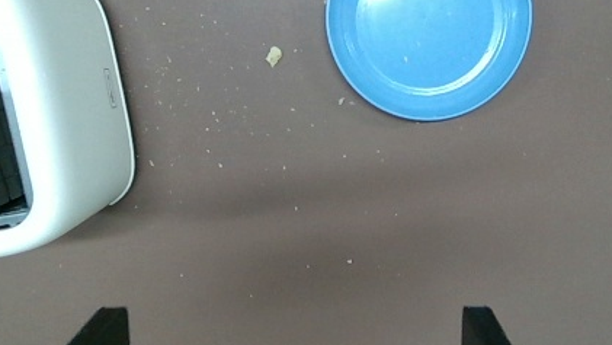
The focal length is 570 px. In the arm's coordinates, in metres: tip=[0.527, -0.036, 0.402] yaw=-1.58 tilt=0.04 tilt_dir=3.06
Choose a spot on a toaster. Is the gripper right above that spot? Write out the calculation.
Toaster: at (16, 40)
Going straight down, the gripper lands at: (324, 115)
Error right in the image: about -0.217 m
Error up in the image: about 0.082 m
Image right, in the arm's axes = (cos(yaw), sin(yaw)) = (cos(-1.58), sin(-1.58)) = (-0.009, -1.000)
Image up, in the arm's axes = (-sin(yaw), cos(yaw)) = (1.000, -0.009)
Move = error right * image right + error up * image up = -0.217 * (-0.009, -1.000) + 0.082 * (1.000, -0.009) = (0.084, 0.216) m
Target = tip + move = (0.527, -0.036) + (0.084, 0.216) = (0.611, 0.180) m
Length of the move = sqrt(0.084^2 + 0.216^2) = 0.232 m
Lined up (within 0.02 m)? 0.232 >= 0.02, so no
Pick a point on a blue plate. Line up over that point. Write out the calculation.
Blue plate: at (431, 0)
Going straight down, the gripper lands at: (324, 115)
Error right in the image: about 0.107 m
Error up in the image: about 0.112 m
Image right, in the arm's axes = (cos(yaw), sin(yaw)) = (cos(-1.58), sin(-1.58)) = (-0.009, -1.000)
Image up, in the arm's axes = (-sin(yaw), cos(yaw)) = (1.000, -0.009)
Move = error right * image right + error up * image up = 0.107 * (-0.009, -1.000) + 0.112 * (1.000, -0.009) = (0.111, -0.108) m
Target = tip + move = (0.527, -0.036) + (0.111, -0.108) = (0.638, -0.144) m
Length of the move = sqrt(0.111^2 + (-0.108)^2) = 0.155 m
Lined up before moving (within 0.02 m)? 0.155 >= 0.02, so no
